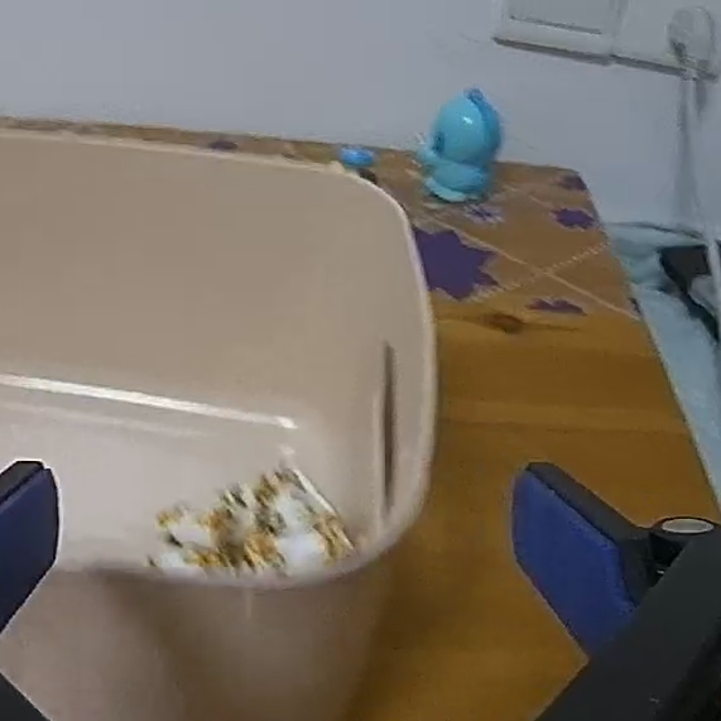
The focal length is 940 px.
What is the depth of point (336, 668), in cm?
21.6
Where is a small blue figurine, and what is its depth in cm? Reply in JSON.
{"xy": [462, 147], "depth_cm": 58.2}
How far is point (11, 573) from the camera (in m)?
0.11
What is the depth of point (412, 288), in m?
0.29
